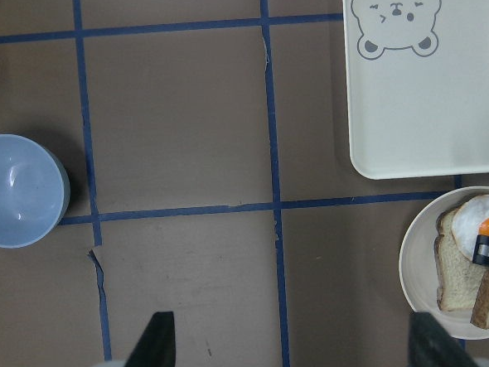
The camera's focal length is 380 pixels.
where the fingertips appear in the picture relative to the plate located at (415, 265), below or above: below
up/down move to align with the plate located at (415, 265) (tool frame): 3.5 inches down
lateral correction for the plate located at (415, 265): 7.5 inches to the right
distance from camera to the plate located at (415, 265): 19.9 inches
